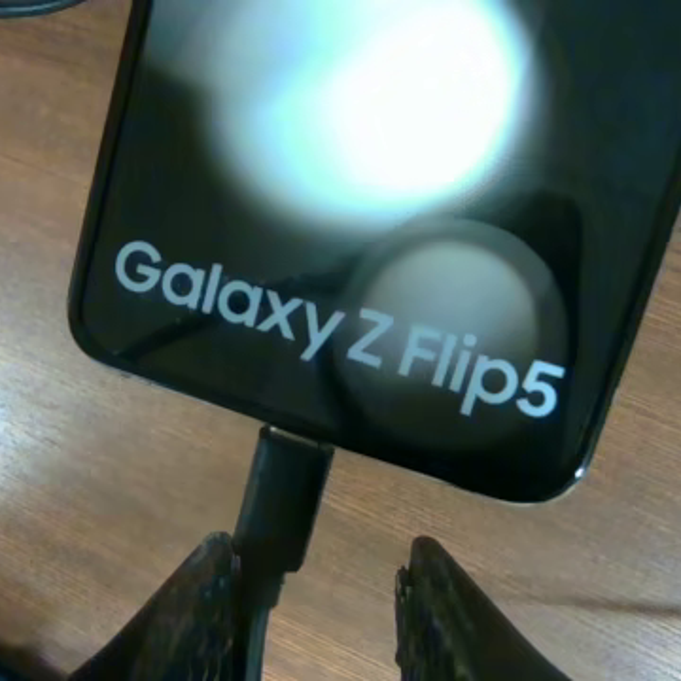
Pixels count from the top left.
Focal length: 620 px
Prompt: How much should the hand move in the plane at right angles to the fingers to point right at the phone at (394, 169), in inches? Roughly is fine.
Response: 0in right and 2in up

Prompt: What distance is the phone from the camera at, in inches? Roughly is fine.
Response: ~3in

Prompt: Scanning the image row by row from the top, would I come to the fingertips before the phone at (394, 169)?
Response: no

